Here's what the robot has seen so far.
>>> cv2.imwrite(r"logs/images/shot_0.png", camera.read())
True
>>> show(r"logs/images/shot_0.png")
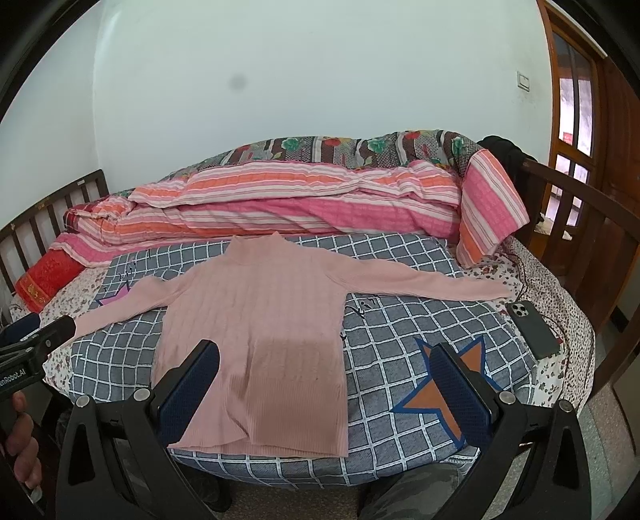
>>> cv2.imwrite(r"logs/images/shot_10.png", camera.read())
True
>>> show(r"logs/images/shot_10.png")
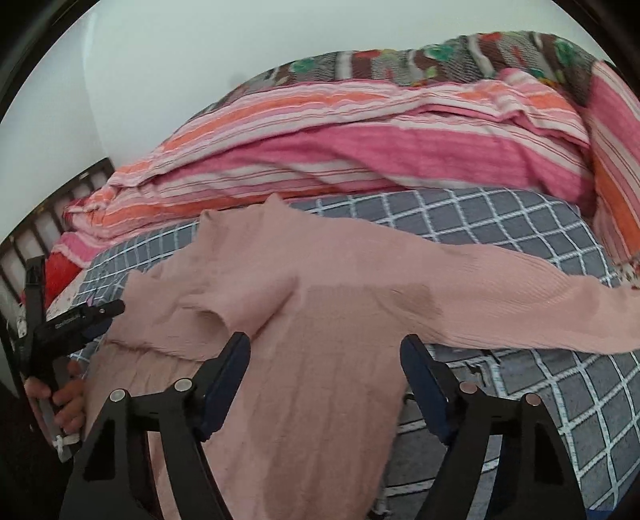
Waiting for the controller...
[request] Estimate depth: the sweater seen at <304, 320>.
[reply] 19.8 centimeters
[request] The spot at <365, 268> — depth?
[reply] 23.0 centimeters
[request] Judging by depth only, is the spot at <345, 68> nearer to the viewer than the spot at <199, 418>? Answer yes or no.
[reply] no
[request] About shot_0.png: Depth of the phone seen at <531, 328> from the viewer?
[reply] 34.4 centimeters
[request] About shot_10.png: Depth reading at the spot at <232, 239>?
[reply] 32.3 centimeters
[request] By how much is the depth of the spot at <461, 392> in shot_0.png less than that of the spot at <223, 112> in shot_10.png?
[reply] 29.2 centimeters
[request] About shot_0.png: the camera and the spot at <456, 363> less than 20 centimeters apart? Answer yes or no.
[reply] yes
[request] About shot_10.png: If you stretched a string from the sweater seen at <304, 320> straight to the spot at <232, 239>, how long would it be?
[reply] 18.8 centimeters
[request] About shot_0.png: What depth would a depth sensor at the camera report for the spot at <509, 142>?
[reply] 54.0 centimeters
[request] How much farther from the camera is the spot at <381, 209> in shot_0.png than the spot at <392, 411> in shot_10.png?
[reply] 49.8 centimeters
